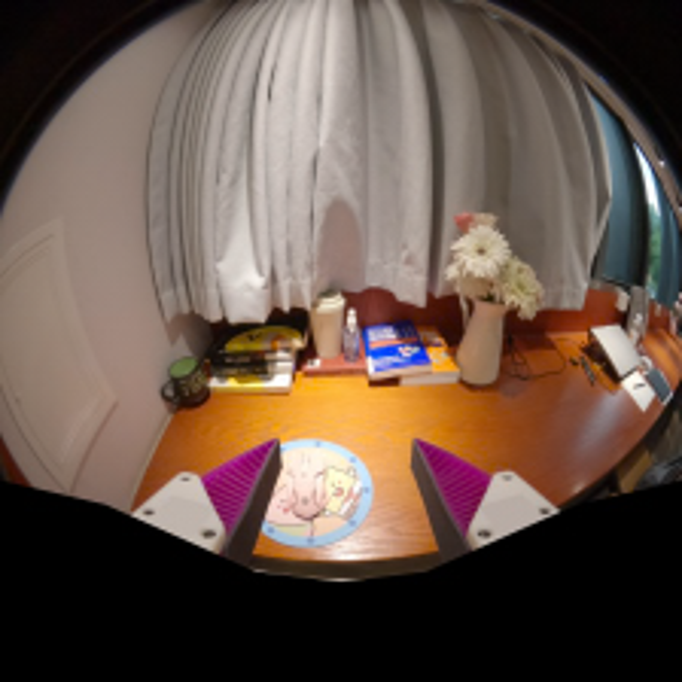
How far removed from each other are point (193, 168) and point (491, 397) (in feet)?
2.741

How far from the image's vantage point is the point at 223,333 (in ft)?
2.457

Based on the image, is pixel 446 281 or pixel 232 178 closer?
pixel 232 178

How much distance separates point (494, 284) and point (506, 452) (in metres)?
0.327

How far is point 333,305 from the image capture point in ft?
1.971

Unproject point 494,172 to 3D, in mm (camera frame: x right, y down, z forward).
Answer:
(412, -452, 515)

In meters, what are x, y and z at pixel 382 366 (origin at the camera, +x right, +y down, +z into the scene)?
(0.092, 0.061, 0.600)

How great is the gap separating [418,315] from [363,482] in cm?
50.9

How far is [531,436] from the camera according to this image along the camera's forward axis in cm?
43.0

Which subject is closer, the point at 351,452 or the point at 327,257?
the point at 351,452

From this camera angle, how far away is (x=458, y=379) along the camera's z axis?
1.974 ft

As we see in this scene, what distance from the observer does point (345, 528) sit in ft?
1.077

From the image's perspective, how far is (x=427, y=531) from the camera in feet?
1.018

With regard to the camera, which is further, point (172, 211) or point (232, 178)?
point (172, 211)

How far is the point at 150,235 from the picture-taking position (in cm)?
42.9

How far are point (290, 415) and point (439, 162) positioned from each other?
0.665 m

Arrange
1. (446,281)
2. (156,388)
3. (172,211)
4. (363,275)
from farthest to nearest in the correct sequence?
1. (363,275)
2. (446,281)
3. (156,388)
4. (172,211)

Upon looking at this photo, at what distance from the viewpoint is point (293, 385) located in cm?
63.2

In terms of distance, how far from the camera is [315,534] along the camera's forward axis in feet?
1.049

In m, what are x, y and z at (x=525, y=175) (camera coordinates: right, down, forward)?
(0.483, -0.434, 0.461)

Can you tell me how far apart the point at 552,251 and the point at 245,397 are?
861 millimetres

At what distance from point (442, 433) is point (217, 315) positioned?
51.4cm

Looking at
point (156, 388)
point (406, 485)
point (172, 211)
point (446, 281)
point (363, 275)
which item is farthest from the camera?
point (363, 275)
